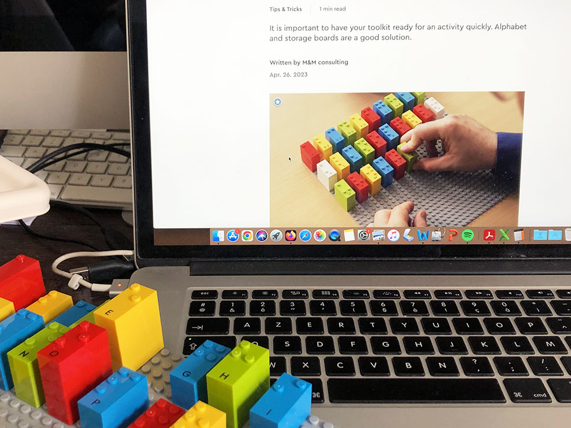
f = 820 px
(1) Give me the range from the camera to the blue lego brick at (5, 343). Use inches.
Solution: 10.6 inches
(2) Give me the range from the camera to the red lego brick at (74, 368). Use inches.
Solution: 10.0 inches
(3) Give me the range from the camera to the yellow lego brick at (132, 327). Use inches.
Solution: 10.8 inches
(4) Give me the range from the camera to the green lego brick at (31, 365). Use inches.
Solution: 10.2 inches
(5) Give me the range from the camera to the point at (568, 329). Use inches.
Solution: 12.9 inches
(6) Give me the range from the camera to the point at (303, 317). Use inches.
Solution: 13.2 inches
